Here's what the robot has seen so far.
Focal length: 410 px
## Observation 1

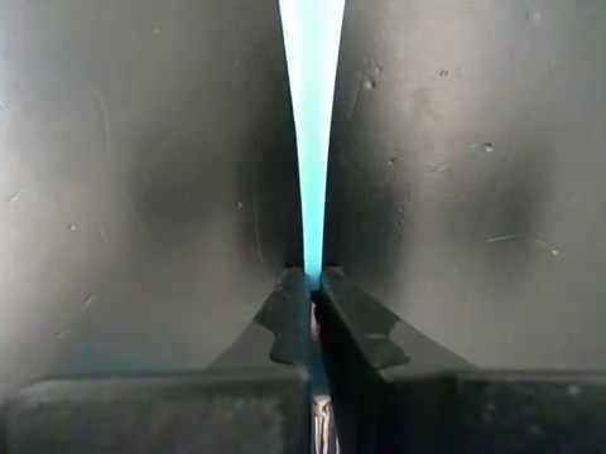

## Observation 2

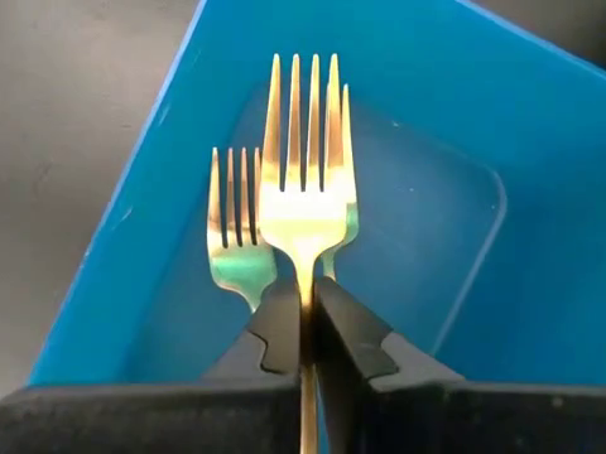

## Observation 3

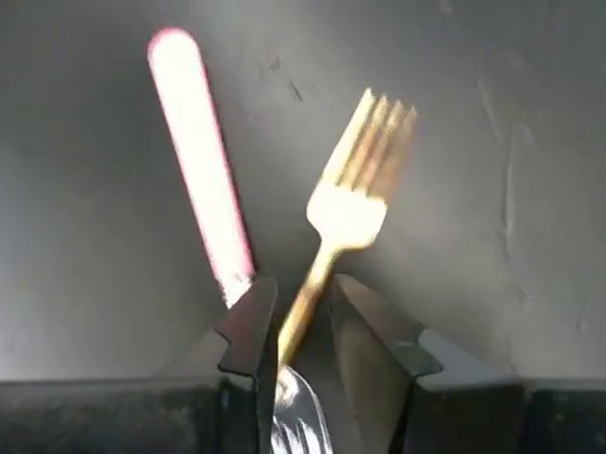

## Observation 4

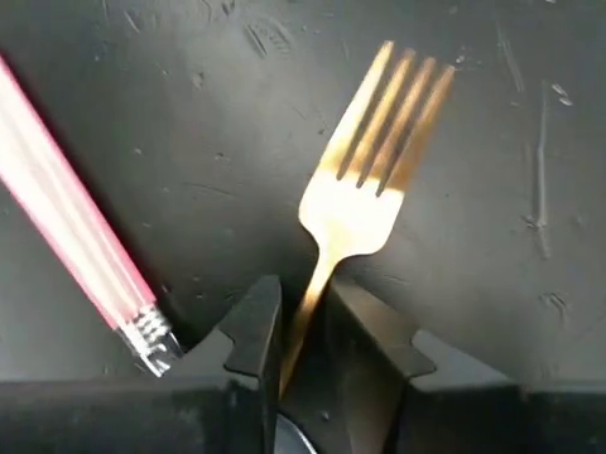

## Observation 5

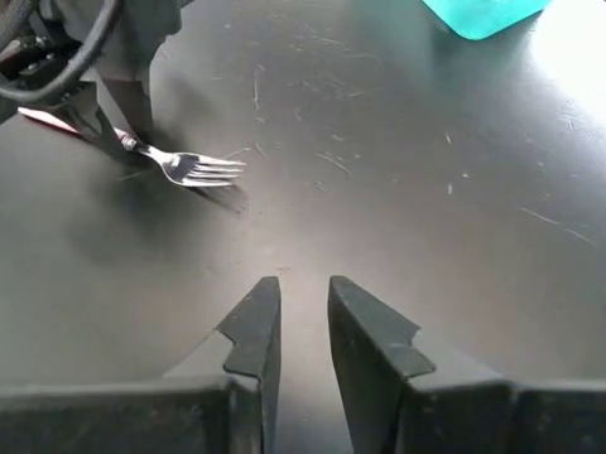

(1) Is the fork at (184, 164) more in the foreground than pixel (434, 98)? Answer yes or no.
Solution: yes
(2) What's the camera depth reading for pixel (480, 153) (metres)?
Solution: about 0.329 m
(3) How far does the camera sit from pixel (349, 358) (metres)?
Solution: about 0.085 m
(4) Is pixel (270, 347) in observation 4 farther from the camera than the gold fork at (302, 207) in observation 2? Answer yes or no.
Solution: no
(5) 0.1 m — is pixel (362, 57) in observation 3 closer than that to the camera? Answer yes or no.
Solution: no
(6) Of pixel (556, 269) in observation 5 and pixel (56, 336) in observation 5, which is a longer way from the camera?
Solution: pixel (556, 269) in observation 5
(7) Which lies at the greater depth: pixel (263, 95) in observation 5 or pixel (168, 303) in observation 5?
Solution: pixel (263, 95) in observation 5
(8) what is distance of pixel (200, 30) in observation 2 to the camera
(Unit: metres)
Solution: about 0.093 m
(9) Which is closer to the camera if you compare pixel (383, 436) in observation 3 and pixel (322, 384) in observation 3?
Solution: pixel (383, 436) in observation 3
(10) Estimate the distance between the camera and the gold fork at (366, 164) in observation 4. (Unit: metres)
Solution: about 0.107 m
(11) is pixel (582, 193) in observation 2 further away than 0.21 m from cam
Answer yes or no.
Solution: no
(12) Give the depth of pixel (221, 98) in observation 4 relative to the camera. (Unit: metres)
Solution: about 0.109 m
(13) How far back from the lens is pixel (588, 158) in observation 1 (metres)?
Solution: about 0.088 m
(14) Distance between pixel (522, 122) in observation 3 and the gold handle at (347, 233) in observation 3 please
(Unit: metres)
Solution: about 0.073 m
